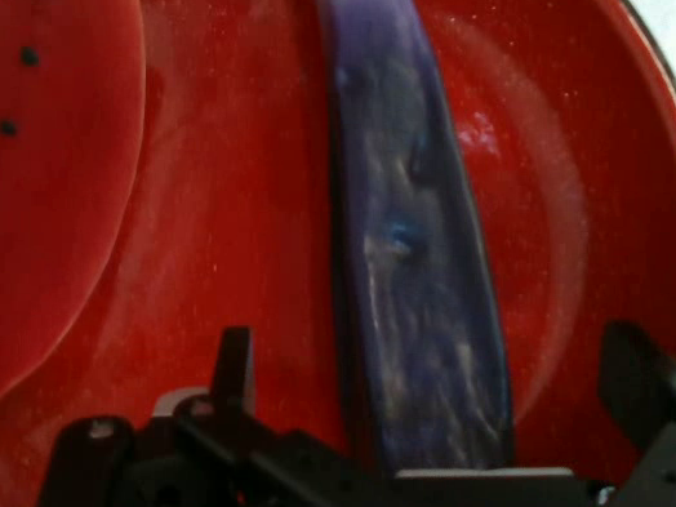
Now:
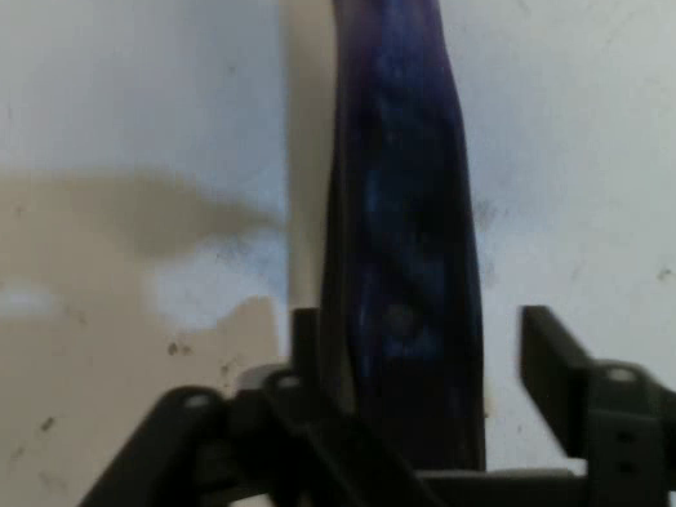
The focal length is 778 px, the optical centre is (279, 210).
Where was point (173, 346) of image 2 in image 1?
out of view
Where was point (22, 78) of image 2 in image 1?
out of view
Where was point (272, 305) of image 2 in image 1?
out of view
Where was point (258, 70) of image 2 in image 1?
out of view
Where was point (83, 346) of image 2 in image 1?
out of view
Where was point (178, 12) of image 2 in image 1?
out of view
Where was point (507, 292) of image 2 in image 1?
out of view
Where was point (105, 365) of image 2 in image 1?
out of view
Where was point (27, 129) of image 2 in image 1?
out of view
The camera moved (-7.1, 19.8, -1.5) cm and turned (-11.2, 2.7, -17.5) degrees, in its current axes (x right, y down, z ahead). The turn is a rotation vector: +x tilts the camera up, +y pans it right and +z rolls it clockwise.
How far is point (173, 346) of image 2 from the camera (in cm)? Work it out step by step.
In image 1: out of view, so can't triangulate
Estimated depth ≈ 22.9 cm
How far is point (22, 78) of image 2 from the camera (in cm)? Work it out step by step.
In image 1: out of view, so can't triangulate
Estimated depth ≈ 22.7 cm
